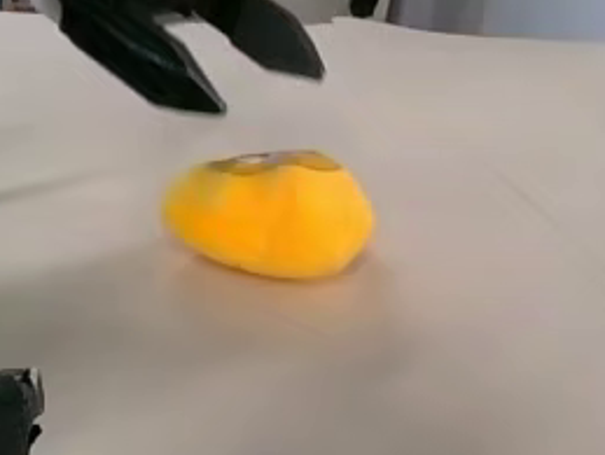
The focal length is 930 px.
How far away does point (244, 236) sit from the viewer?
0.409 m

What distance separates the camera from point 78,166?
504mm

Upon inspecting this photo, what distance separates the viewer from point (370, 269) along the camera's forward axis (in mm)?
455

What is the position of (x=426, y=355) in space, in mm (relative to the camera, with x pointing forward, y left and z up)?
(396, -53, -56)

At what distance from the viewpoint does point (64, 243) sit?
0.430 metres

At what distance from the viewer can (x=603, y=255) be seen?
20.04 inches

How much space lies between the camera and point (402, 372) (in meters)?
0.382

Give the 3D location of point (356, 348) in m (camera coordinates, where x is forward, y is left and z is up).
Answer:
(0.391, -0.023, -0.052)

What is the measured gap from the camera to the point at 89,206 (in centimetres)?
46.4

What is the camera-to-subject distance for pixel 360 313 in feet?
1.370

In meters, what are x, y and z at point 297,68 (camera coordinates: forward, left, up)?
(0.457, 0.002, 0.075)

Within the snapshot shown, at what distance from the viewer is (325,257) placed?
41.9 cm
